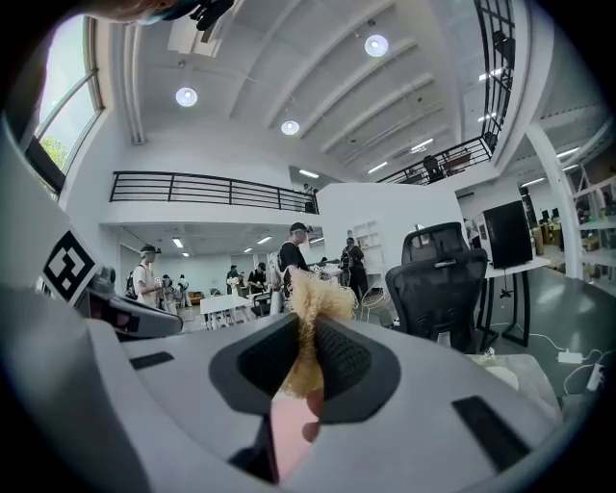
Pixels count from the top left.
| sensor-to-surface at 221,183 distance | 3.27 metres |
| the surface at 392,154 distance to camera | 4.77 metres |
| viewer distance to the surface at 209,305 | 1.51 metres |
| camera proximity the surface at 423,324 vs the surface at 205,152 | The surface at 423,324 |
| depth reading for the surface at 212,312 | 1.28 metres |
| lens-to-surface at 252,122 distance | 3.92 metres |
